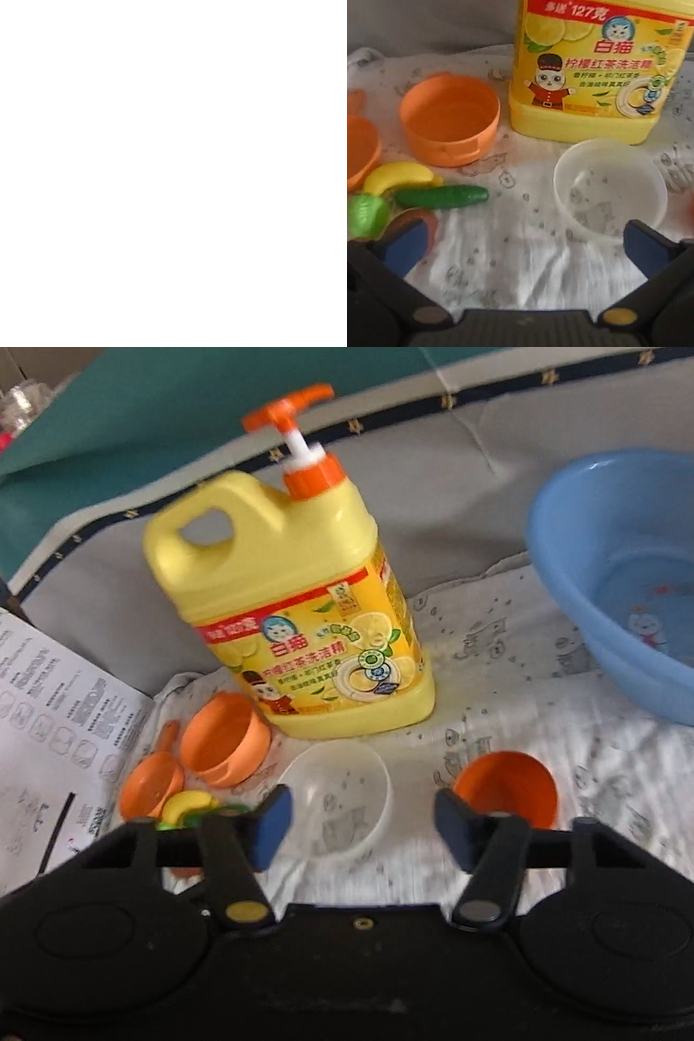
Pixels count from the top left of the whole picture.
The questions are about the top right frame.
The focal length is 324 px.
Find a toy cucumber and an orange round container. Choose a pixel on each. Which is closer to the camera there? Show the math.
Toy cucumber: pixel (441, 197), depth ≈ 24.9 cm
Orange round container: pixel (449, 119), depth ≈ 31.0 cm
Depths: 24.9 < 31.0
Closer to the camera: toy cucumber
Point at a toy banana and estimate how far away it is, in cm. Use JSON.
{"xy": [402, 178], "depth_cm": 24.9}
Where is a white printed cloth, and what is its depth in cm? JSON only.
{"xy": [521, 256], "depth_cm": 23.2}
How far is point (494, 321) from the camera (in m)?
0.06
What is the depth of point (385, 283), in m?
0.07
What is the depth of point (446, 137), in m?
0.30
